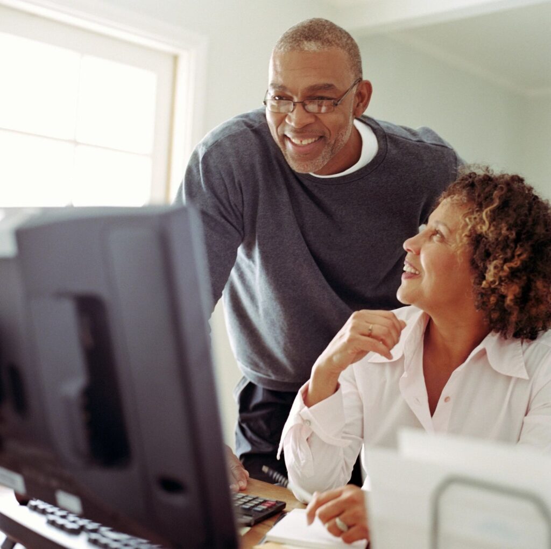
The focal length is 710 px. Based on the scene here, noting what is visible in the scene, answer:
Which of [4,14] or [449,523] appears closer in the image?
[449,523]

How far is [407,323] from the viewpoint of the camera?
63.8 inches

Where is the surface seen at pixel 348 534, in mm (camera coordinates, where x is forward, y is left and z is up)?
(998, -103, -368)

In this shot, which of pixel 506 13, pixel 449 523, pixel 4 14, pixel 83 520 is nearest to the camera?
pixel 449 523

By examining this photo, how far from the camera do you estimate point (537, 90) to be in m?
6.17

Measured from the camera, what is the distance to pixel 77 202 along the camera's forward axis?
10.4 feet

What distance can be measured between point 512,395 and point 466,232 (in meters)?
0.35

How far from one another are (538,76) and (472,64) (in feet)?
2.21

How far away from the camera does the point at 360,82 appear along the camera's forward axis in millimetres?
1855

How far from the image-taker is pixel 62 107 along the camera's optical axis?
3.09m

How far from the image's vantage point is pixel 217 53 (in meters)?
3.49

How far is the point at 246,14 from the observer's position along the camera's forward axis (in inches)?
142

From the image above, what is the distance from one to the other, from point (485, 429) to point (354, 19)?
315 cm

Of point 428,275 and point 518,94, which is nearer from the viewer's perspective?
point 428,275

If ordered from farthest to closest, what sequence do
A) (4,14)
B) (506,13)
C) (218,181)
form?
(506,13)
(4,14)
(218,181)

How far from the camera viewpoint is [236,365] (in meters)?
3.71

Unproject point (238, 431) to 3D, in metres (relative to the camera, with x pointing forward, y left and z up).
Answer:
(2.06, 0.11, -0.46)

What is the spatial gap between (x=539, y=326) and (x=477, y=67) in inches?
178

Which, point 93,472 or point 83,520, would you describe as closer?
point 93,472

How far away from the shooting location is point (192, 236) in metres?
0.62

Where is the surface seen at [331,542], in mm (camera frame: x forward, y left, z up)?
(1012, -81, -384)

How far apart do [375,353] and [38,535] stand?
851 millimetres

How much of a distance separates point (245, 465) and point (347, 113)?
96 cm
